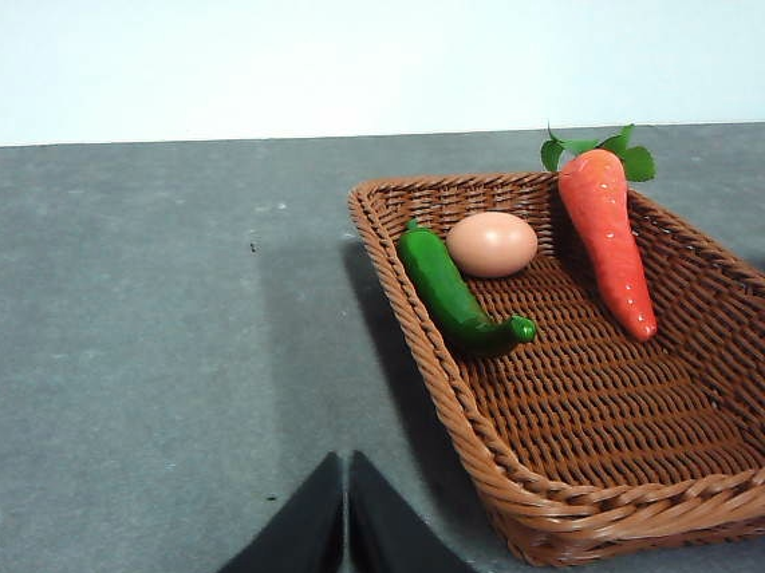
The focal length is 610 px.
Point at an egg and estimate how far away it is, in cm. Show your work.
Position in the image: (493, 244)
Edge pixels: (446, 244), (537, 244)
Span in pixels = 537 - 446 = 91 px
Real span: about 5.9 cm
Depth = focal length * real span / span in pixels = 610 * 5.9 / 91 = 39.5 cm
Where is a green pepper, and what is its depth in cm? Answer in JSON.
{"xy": [450, 289], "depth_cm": 34.5}
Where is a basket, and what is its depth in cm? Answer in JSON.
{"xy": [604, 509], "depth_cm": 18.6}
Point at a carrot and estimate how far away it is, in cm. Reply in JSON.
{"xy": [607, 234], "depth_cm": 37.5}
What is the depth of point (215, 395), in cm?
32.3
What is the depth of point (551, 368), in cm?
32.7
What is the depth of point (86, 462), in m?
0.282
